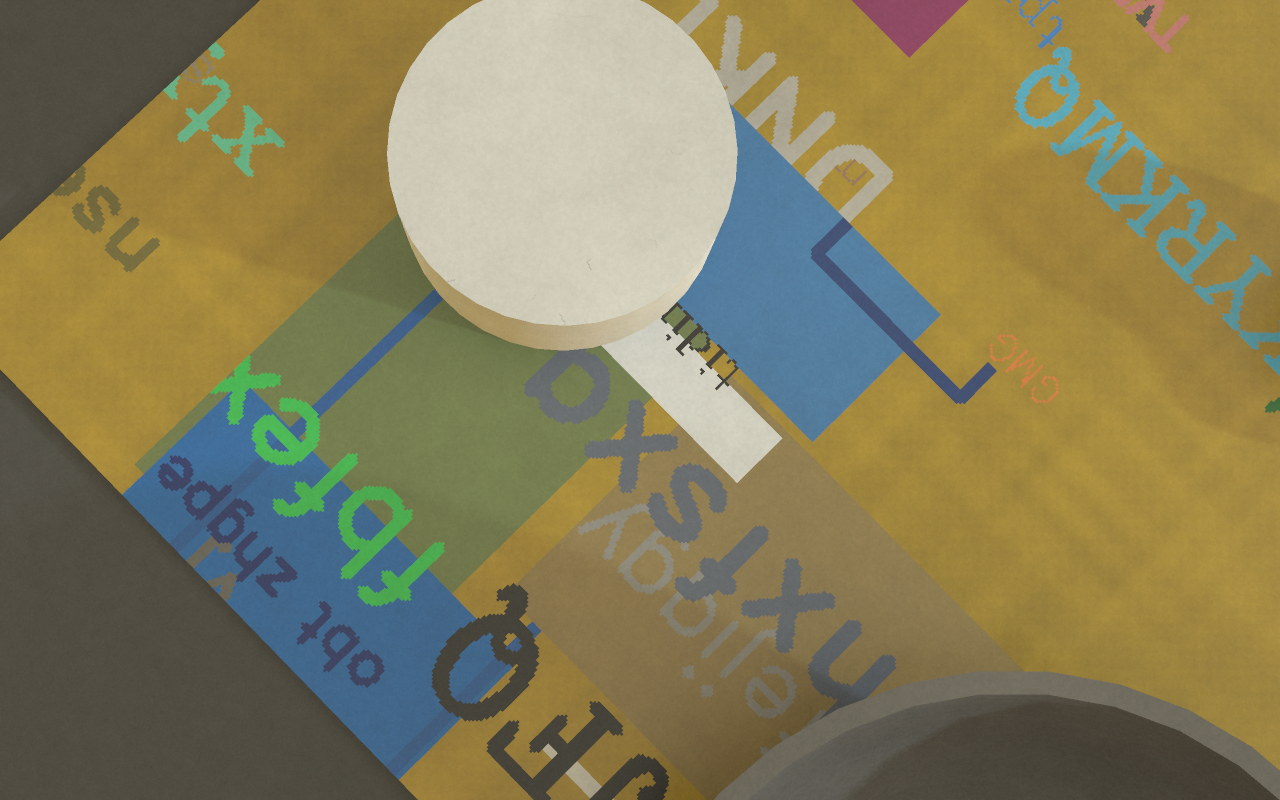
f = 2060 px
Q: Tell me how far into the scene the cylinder located at x=562, y=167 sits, measured from the camera. Reply in plain English.
A: From where the picture was taken, the cylinder located at x=562, y=167 is about 0.285 m away.
Q: depth of point x=460, y=165
Reply in plain English.
A: The camera's distance to point x=460, y=165 comes out to 0.284 m.
Q: Estimate depth: point x=1147, y=784. Reply in plain English.
A: The estimated depth of point x=1147, y=784 from the camera is 0.288 m.
Q: Where along the depth axis is point x=467, y=210, counting from the camera? Reply in plain English.
A: Point x=467, y=210 sits 0.284 m from the camera.
Q: Tell me the distance from the viewpoint to point x=1009, y=630. Reply in plain English.
A: The image puts point x=1009, y=630 at a depth of 0.308 m.
Q: Compute the depth of point x=639, y=2 in camera coordinates. Reply in plain English.
A: Point x=639, y=2 appears at a camera distance of 0.288 m.
